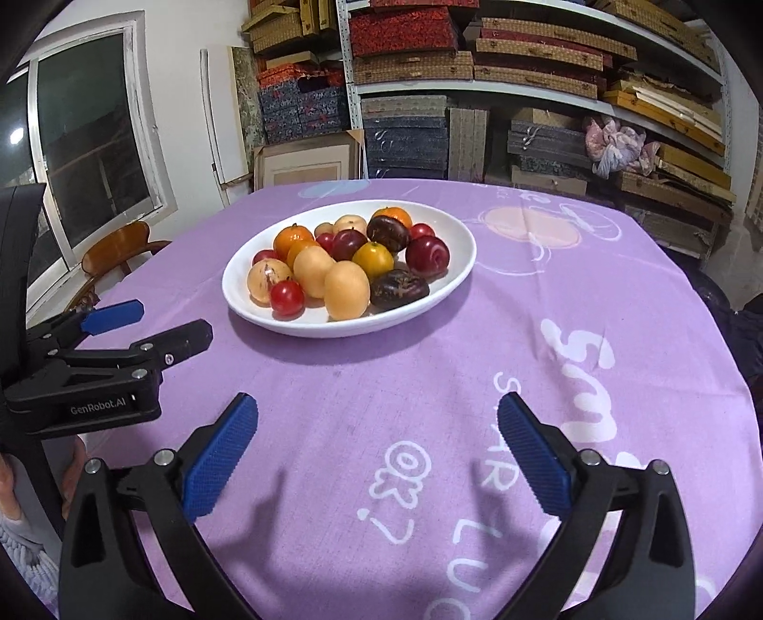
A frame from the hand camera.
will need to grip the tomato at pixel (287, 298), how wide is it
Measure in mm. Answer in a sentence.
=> The tomato at pixel (287, 298) is roughly 29 mm across.
